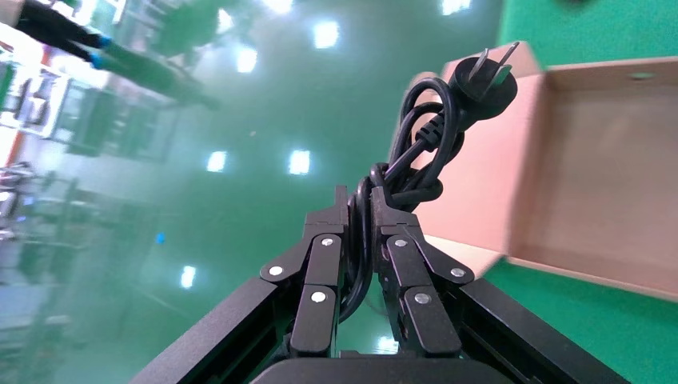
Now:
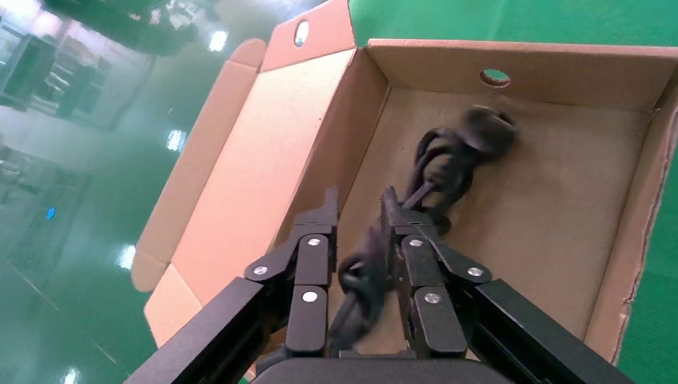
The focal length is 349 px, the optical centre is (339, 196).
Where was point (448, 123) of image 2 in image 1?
[611, 112]
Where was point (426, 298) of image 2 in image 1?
on the gripper
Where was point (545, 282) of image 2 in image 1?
out of view
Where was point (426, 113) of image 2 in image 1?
[592, 107]
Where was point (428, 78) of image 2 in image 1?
[593, 86]
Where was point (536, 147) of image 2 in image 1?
out of view
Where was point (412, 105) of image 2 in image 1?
[579, 104]
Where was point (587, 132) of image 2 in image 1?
out of view
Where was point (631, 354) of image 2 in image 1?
out of view
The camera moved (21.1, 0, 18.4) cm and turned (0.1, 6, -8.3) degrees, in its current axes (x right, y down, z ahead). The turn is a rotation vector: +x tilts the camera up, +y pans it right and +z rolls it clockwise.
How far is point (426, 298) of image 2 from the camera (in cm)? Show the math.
In image 1: it moves with the camera, so can't triangulate
Depth ~ 9.5 cm
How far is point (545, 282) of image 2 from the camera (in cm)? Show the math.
In image 1: out of view, so can't triangulate
Depth ~ 20.0 cm
